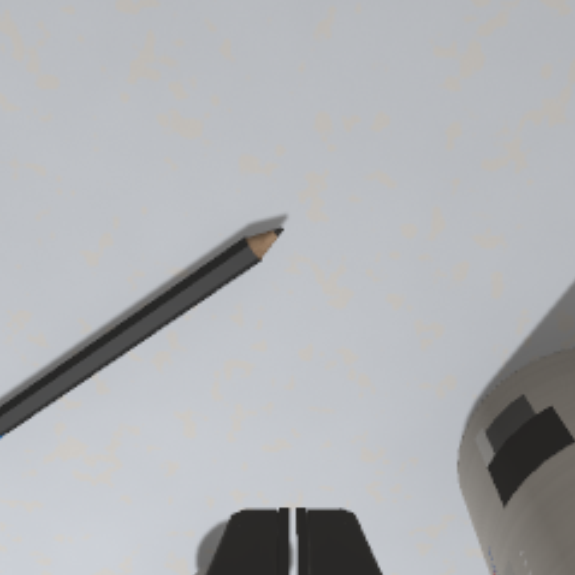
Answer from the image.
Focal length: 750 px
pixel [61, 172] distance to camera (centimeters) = 20.9
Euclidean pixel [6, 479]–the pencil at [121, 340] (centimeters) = 6.9
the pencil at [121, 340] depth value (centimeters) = 21.5
